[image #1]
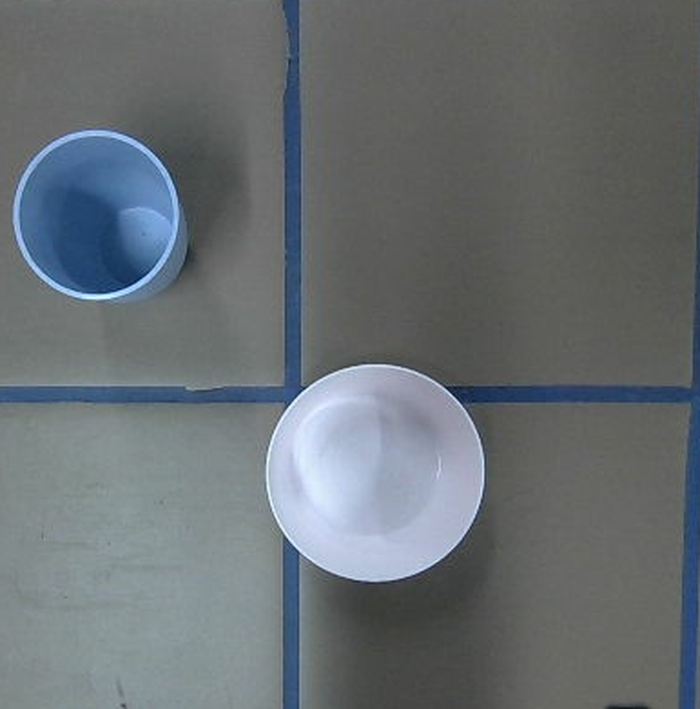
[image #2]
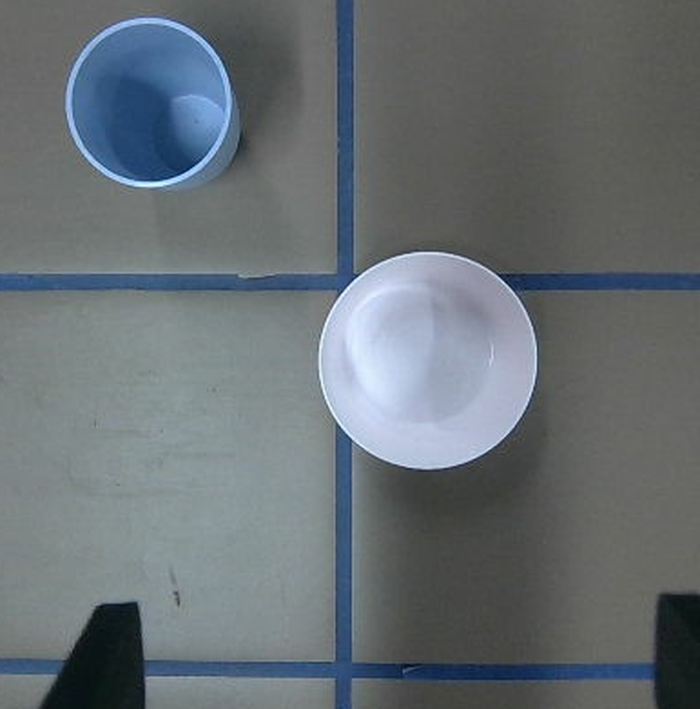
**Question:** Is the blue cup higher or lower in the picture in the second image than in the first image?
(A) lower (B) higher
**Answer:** B

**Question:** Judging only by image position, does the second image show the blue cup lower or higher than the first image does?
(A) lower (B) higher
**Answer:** B

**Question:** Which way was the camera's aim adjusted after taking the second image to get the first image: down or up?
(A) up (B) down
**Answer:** A

